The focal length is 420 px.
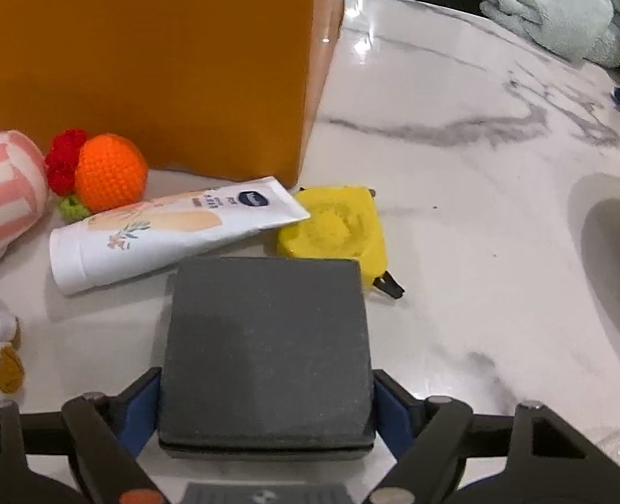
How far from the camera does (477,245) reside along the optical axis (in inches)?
8.78

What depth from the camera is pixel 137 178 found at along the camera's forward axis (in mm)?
197

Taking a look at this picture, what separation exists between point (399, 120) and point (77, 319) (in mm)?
238

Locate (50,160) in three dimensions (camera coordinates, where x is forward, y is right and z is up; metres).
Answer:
(0.177, -0.124, 0.046)

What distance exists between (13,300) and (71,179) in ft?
0.221

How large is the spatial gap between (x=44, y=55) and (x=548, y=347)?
0.975 ft

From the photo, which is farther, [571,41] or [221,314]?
[571,41]

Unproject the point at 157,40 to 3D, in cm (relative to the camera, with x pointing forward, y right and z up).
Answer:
(16.6, -6.6, 9.6)

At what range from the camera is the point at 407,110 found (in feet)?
0.970

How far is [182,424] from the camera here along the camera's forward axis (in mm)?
111

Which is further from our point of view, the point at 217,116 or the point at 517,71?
the point at 517,71

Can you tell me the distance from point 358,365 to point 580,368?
0.140 metres

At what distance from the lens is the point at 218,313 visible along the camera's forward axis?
133 mm

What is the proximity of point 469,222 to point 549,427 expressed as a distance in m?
0.169

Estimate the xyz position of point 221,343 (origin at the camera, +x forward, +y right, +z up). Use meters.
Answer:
(0.127, -0.027, -0.028)

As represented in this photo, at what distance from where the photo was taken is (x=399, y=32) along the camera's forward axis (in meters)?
0.392

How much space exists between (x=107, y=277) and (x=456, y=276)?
0.166 m

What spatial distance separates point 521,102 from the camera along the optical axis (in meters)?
0.336

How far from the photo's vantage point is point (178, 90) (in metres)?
0.187

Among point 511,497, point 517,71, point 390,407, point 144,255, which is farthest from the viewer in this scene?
point 517,71

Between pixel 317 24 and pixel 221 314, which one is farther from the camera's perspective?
pixel 317 24

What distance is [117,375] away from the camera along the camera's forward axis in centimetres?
15.8

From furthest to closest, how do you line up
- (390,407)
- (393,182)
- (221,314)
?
(393,182) → (221,314) → (390,407)
